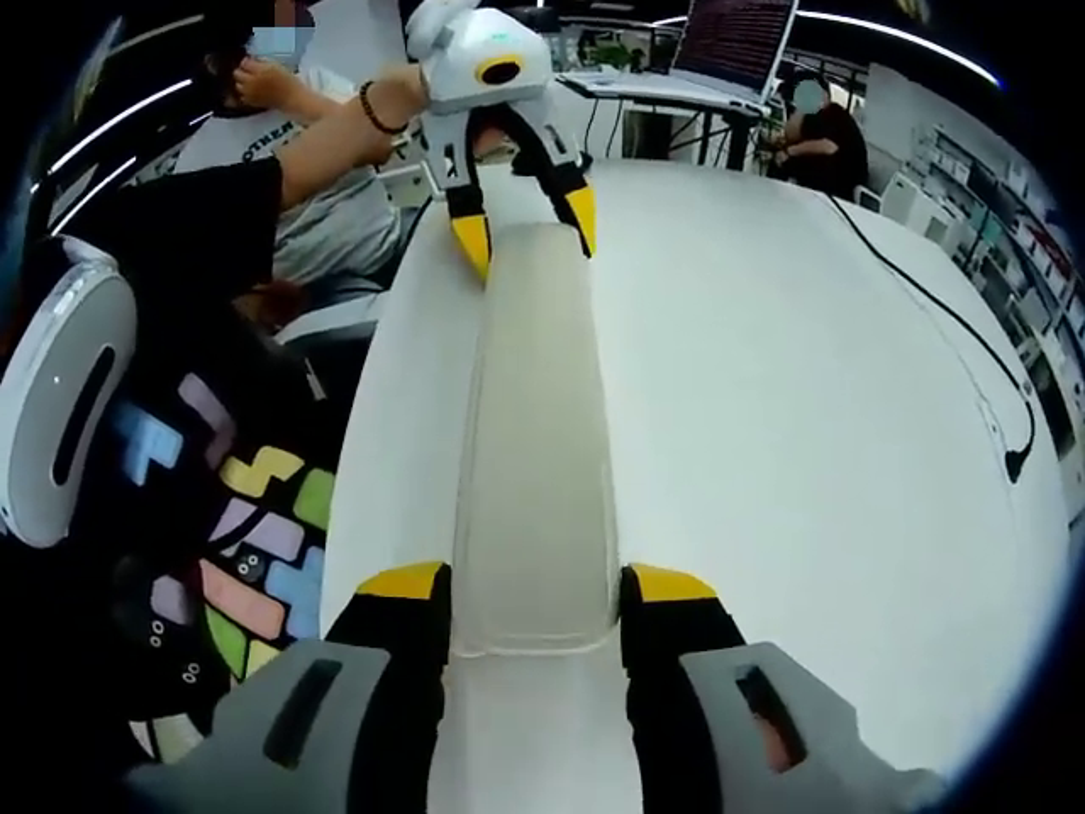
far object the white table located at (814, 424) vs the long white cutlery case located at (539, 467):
the white table
